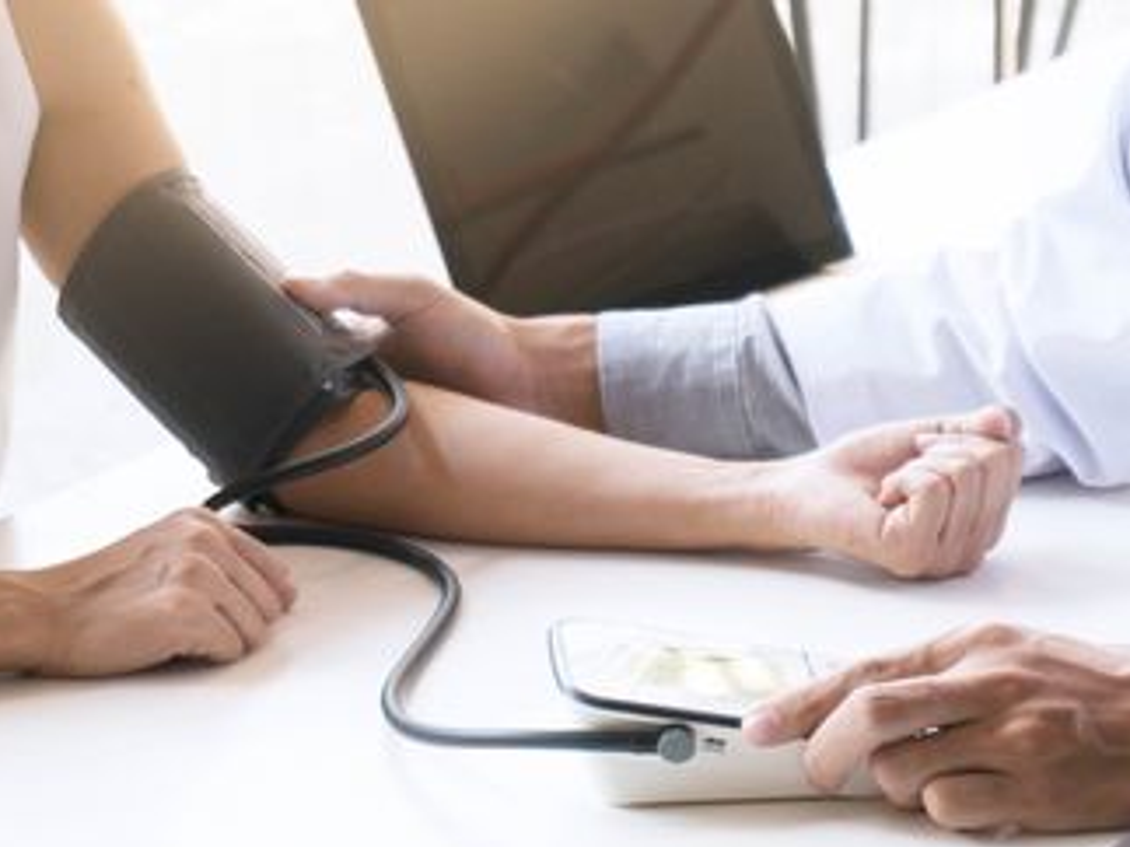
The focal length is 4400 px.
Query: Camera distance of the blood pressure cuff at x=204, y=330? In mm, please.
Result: about 1834 millimetres
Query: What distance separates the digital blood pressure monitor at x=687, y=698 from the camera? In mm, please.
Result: about 1524 millimetres
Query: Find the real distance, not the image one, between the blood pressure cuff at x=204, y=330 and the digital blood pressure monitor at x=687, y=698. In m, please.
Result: about 0.392 metres
